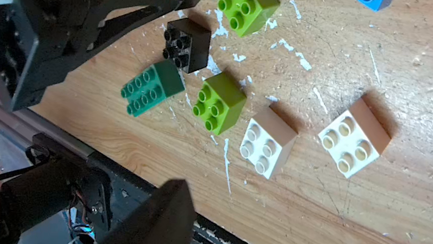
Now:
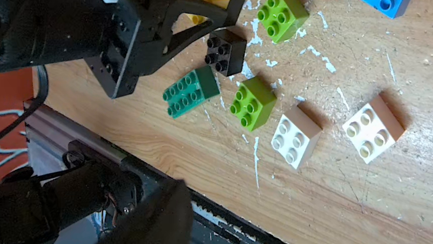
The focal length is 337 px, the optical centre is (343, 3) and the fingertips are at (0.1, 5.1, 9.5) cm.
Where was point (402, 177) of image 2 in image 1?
[388, 190]
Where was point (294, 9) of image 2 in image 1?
out of view
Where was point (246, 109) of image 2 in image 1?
[210, 111]
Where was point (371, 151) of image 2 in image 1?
[351, 165]
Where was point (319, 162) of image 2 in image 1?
[295, 169]
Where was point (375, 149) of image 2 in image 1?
[355, 163]
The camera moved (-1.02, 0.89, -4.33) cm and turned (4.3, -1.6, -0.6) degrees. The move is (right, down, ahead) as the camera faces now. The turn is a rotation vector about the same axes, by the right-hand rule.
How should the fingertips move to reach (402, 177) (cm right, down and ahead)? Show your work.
Match in image 1: (388, 190)
Lens distortion: small
Without the rotation = (388, 190) rotated by (-4.3, 1.6, 0.6) degrees = (398, 226)
Disparity in y = 226 - 177 = 49 px
Pixels from centre = 226 - 3 = 223 px
Depth = (focal length * move down - pixels from centre * move ahead) / disparity = (337 * 0.89 - 223 * (-4.33)) / 49 = (299.93 - (-965.59)) / 49 = 1265.52 / 49 = 25.8 cm
Right of the camera ≈ 4.5 cm
Down from the camera ≈ 12.4 cm
From the fingertips = (right, down, depth) - fingertips = (4.5, 12.4, 25.8) - (0.1, 5.1, 9.5) = (4.4, 7.3, 16.3) cm
Between the fingers? no
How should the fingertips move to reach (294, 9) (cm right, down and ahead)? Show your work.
Match in image 1: out of view, so can't triangulate
Depth ≈ 28.1 cm
Right of the camera = (x - centre x) * depth / focal length = (294 - 343) * 28.1 / 337 = -4.1 cm
Down from the camera = (y - centre y) * depth / focal length = (9 - 3) * 28.1 / 337 = 0.5 cm
From the fingertips = (right, down, depth) - fingertips = (-4.1, 0.5, 28.1) - (0.1, 5.1, 9.5) = (-4.2, -4.6, 18.6) cm
Between the fingers? no
